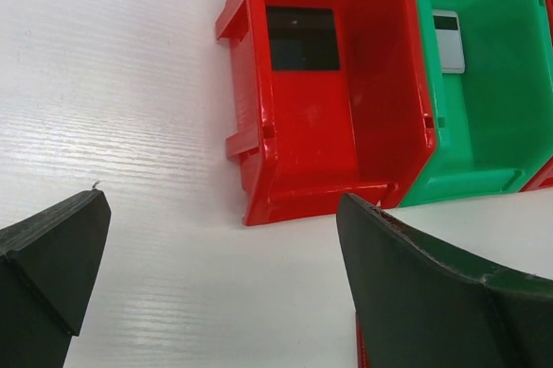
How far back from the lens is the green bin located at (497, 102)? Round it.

34 centimeters.

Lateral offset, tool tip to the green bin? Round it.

Right: 22 centimeters.

